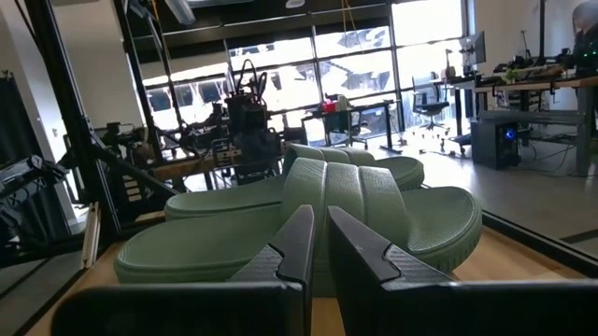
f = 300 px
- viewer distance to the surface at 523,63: 3.06 m
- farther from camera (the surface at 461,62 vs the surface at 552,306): the surface at 461,62
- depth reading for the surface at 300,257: 0.07 m
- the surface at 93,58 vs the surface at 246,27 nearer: the surface at 93,58
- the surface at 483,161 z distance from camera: 3.36 m
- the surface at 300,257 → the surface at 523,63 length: 3.91 m
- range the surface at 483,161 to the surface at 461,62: 1.35 m
